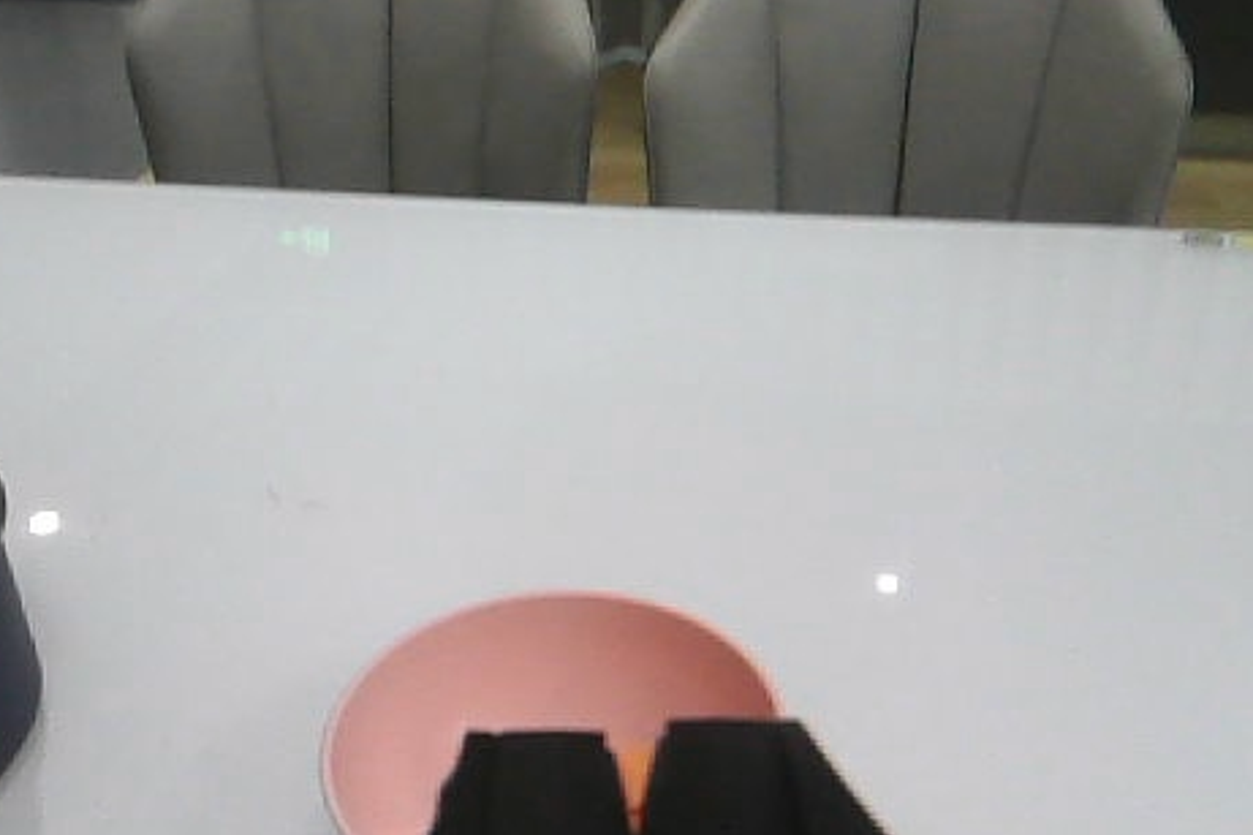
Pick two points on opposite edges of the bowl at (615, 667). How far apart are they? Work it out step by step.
True size ≈ 13.4 cm
Edge pixels: (325, 788), (719, 633)
Apparent size = √((719 − 325)² + (788 − 633)²) = 423 px
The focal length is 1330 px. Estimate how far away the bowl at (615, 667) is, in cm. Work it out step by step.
Distance from the camera = focal length × true size / apparent size = 1330 × 13.4 / 423 = 42.1 cm
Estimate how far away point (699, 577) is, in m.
0.55
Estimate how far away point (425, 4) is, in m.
1.35
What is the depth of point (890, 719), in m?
0.47
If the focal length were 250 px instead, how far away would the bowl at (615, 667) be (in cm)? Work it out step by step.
Distance from the camera = focal length × true size / apparent size = 250 × 13.4 / 423 = 7.9 cm
